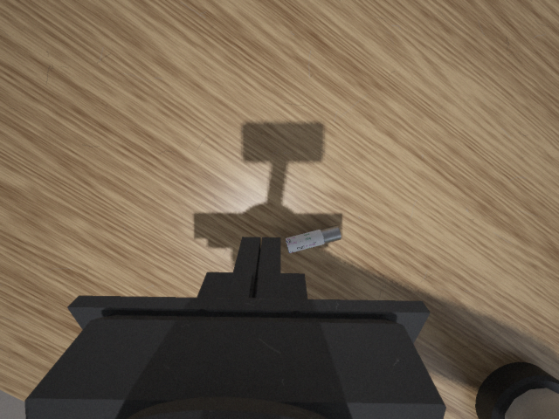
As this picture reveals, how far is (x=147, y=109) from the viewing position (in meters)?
0.191

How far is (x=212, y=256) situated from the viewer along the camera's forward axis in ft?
0.682

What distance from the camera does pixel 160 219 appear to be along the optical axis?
0.663 feet

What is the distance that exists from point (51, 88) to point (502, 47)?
403mm

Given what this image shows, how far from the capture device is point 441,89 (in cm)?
20.2

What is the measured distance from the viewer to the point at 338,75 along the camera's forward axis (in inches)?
7.72

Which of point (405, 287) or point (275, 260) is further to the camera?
point (405, 287)

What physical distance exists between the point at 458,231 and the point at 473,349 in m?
0.131

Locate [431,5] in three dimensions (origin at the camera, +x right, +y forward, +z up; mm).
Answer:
(135, 194, 181)

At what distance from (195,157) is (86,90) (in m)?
0.106

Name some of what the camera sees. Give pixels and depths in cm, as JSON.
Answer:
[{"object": "battery", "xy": [313, 238], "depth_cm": 19.7}]

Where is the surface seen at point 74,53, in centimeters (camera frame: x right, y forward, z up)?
(-17.3, 18.4, 13.2)

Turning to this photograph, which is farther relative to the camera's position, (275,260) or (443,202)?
(443,202)

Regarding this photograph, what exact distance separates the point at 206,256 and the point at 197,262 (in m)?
0.010

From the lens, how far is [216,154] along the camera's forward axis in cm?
19.8

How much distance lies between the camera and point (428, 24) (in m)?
0.195

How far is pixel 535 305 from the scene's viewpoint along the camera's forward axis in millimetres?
230

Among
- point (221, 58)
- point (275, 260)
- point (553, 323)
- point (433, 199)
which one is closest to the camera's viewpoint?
point (275, 260)
